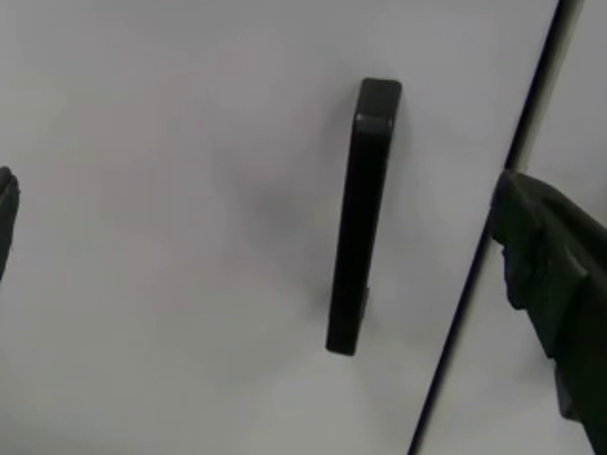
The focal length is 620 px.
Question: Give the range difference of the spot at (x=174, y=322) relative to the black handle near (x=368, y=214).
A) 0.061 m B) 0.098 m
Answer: B) 0.098 m

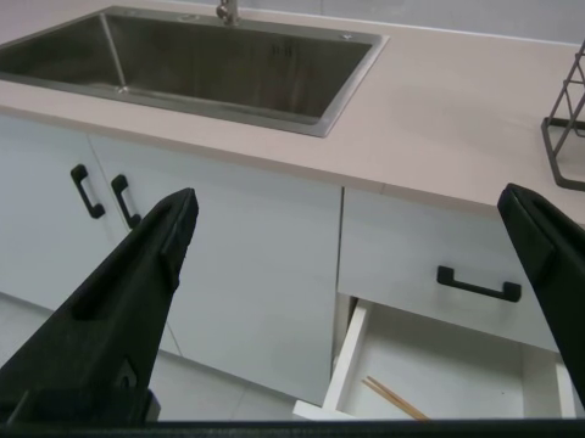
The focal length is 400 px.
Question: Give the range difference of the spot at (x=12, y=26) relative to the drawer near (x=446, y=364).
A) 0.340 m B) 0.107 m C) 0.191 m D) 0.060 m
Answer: C) 0.191 m

